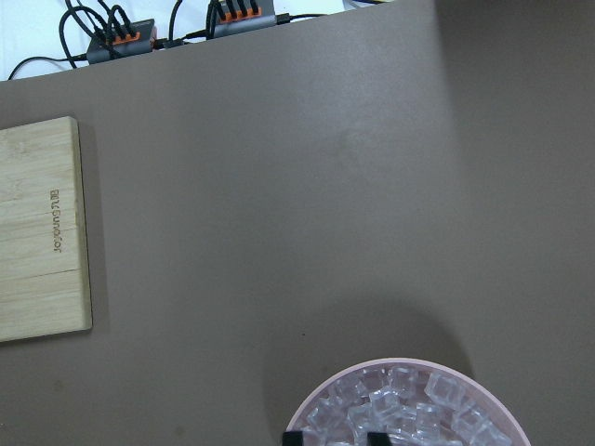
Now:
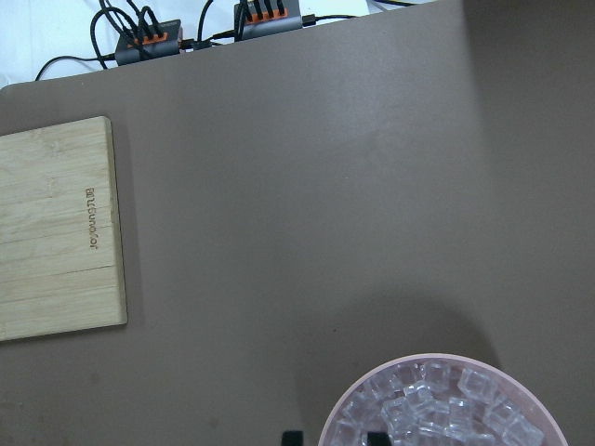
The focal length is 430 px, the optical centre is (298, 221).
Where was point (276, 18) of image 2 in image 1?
[250, 17]
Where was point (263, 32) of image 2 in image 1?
[236, 30]
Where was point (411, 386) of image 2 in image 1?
[376, 392]
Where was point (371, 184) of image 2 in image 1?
[341, 184]
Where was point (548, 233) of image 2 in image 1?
[520, 234]
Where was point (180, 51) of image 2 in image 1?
[153, 51]
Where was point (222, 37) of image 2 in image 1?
[194, 37]
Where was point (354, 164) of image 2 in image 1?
[324, 164]
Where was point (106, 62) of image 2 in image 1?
[76, 62]
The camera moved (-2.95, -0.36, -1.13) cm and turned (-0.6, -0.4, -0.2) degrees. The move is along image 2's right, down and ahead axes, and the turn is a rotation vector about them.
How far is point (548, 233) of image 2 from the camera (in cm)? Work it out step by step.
Match in image 1: (520, 234)
Lens distortion: small
With the camera's turn undone = (520, 234) rotated by (0.6, 0.4, 0.2) degrees = (524, 230)
Disparity in x = 524 - 548 = -24 px
Pixels from centre = 524 - 298 = 226 px
Depth = (focal length × move right - pixels from centre × move ahead) / disparity = (430 × (-2.95) - 226 × (-1.13)) / (-24) = (-1268.5 - (-255.38)) / (-24) = -1013.12 / (-24) = 42.2 cm
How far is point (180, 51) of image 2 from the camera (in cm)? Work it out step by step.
Match in image 1: (153, 51)
Lens distortion: small
With the camera's turn undone = (153, 51) rotated by (0.6, 0.4, 0.2) degrees = (156, 46)
Disparity in x = 156 - 180 = -24 px
Pixels from centre = 156 - 298 = -142 px
Depth = (focal length × move right - pixels from centre × move ahead) / disparity = (430 × (-2.95) - (-142) × (-1.13)) / (-24) = (-1268.5 - 160.46) / (-24) = -1428.96 / (-24) = 59.5 cm
